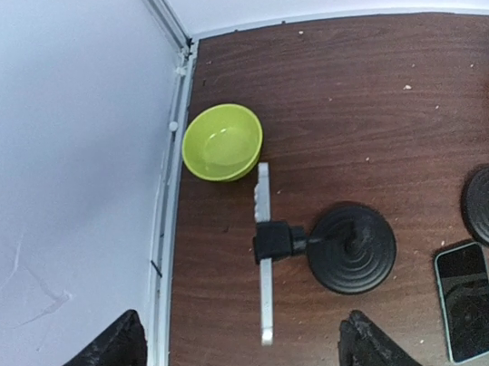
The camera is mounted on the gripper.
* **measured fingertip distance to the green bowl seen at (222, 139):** 37 centimeters.
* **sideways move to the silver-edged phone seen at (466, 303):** Right: 28 centimeters.
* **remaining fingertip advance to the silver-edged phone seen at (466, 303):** 13 centimeters.
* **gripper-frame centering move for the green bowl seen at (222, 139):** Left: 3 centimeters / down: 6 centimeters.
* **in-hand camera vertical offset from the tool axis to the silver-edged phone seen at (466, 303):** Down: 18 centimeters.
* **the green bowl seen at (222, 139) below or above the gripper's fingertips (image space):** Above.
